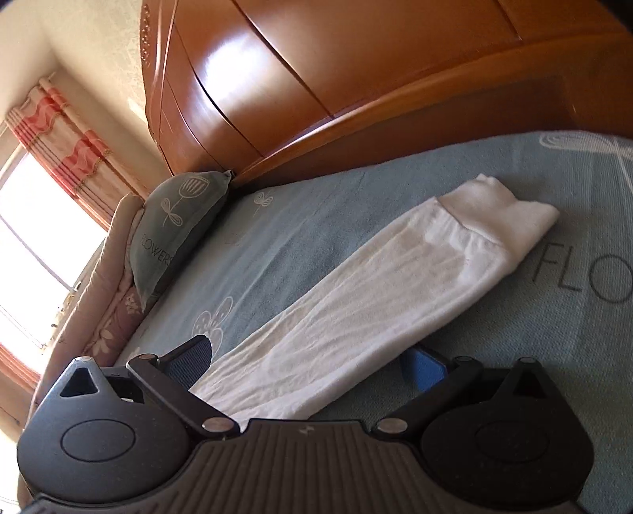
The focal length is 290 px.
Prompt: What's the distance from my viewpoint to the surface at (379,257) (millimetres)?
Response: 192

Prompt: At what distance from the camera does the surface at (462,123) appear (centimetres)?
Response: 20.9

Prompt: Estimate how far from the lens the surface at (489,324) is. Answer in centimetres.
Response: 11.2

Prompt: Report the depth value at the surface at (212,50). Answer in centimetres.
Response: 37.0

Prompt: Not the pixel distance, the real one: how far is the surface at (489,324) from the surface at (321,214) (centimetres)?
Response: 24.6

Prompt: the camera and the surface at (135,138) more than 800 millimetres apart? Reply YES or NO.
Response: YES

